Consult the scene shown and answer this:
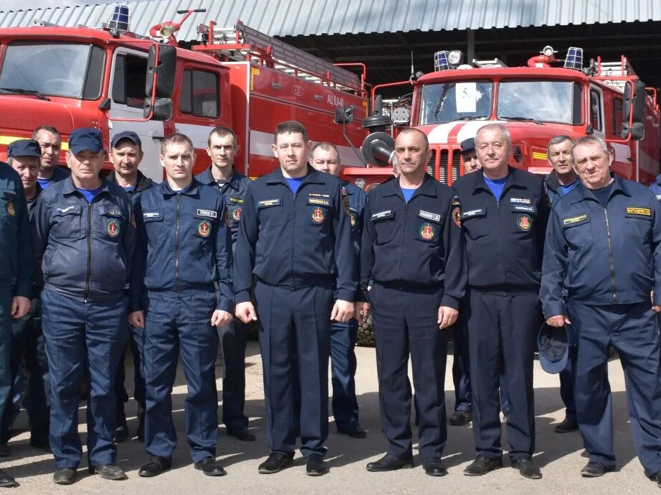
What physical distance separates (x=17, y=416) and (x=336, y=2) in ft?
49.8

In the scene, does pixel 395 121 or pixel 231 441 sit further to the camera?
pixel 395 121

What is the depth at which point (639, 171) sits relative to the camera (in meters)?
13.2

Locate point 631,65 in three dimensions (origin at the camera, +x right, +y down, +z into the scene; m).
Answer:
(7.01, -4.26, 24.06)

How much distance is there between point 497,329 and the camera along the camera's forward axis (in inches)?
215

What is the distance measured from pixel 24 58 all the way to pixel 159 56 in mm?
1150

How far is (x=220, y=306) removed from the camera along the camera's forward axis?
5.46 m

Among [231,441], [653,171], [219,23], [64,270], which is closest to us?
[64,270]

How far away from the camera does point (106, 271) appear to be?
522cm

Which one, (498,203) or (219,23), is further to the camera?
(219,23)

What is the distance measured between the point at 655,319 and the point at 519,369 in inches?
33.5

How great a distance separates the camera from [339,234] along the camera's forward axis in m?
5.45

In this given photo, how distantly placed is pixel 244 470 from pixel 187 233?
1.28m

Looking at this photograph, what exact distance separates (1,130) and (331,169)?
8.49ft

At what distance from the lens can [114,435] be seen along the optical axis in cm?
541

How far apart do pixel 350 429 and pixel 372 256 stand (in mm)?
1354

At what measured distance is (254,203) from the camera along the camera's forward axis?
546 cm

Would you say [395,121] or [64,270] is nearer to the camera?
[64,270]

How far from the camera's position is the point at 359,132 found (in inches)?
549

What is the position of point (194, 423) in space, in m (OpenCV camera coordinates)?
(-0.71, 0.92, 5.50)

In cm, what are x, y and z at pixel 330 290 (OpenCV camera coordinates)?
(0, 22, 544)

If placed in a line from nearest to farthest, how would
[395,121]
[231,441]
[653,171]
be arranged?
[231,441] < [395,121] < [653,171]

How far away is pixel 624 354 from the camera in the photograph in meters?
5.49
